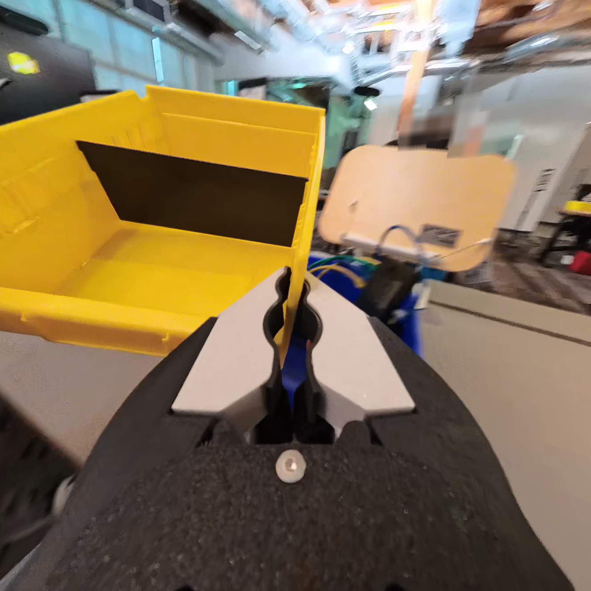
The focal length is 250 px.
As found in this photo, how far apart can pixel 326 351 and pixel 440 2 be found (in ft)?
16.903

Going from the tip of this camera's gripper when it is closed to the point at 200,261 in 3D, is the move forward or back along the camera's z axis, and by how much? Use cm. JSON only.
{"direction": "forward", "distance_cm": 8.5}

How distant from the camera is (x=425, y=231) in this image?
50.8 cm

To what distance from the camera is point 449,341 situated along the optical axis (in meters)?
0.461

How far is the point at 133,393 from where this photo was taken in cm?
6.8

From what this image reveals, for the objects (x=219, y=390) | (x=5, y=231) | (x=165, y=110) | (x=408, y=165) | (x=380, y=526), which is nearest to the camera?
(x=380, y=526)

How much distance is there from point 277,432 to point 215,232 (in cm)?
21.9

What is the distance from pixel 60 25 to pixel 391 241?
607.7 centimetres

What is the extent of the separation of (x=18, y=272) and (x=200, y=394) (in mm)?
206

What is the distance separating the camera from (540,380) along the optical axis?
0.389 m

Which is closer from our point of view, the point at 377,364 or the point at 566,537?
the point at 377,364

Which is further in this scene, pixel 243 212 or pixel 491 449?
pixel 243 212

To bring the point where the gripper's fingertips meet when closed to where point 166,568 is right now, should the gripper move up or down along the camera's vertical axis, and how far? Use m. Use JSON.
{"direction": "down", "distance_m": 0.057}

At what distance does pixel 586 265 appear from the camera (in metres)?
3.163

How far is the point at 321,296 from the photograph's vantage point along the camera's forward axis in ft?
0.350

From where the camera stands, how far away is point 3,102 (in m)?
2.410

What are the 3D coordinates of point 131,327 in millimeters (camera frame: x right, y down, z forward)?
(-85, 17, 129)

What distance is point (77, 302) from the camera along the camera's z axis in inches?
5.20

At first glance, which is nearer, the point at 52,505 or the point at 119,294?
the point at 119,294

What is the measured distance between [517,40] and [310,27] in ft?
10.806

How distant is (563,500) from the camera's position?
0.786ft

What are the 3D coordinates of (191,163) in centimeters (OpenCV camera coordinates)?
(-8.7, -11.1, 20.9)

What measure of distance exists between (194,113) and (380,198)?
402 mm

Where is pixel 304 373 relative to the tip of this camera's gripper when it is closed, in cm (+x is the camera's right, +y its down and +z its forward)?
(1.3, 12.5, 19.6)

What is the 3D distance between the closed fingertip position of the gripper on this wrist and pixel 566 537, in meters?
0.331

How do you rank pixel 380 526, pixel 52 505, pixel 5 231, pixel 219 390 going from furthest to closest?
pixel 52 505 > pixel 5 231 > pixel 219 390 > pixel 380 526

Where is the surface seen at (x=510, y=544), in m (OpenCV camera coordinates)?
(0.037, 0.043, 0.043)
